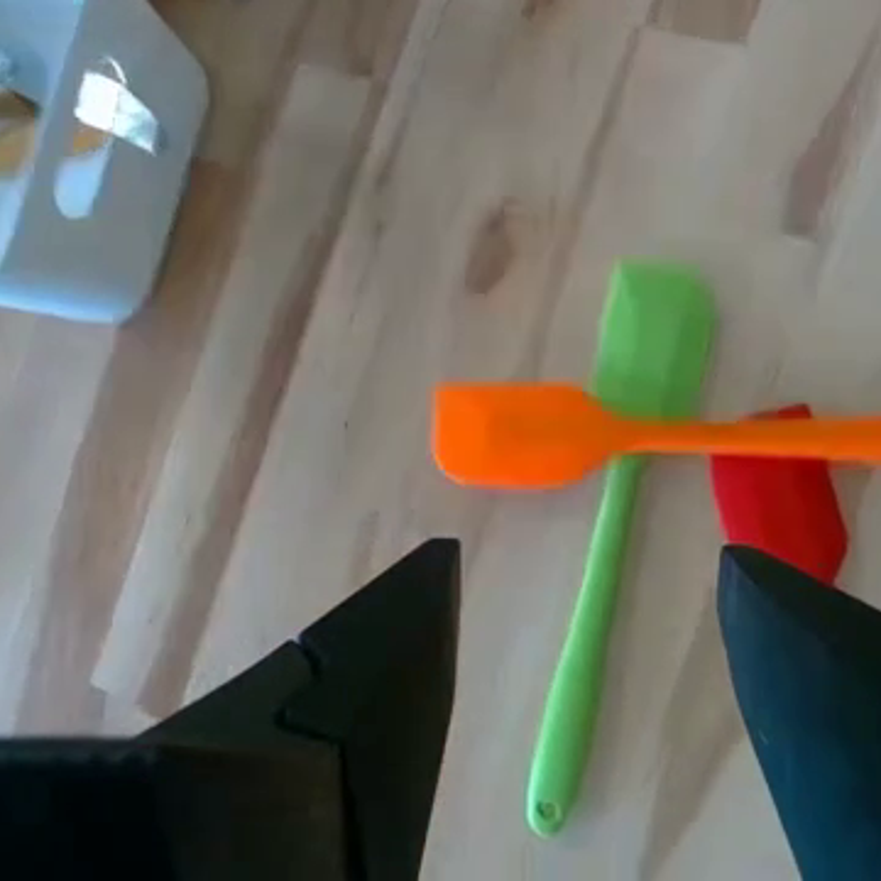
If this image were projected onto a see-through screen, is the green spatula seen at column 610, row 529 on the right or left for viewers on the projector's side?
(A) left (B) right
B
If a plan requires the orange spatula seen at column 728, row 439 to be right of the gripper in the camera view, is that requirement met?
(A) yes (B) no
A
